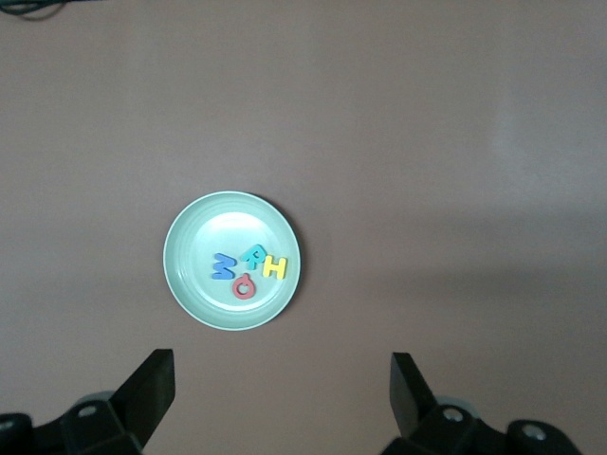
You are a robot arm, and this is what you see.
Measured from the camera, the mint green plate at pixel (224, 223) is 53.8 cm away.
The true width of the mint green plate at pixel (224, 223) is 19.9 cm.
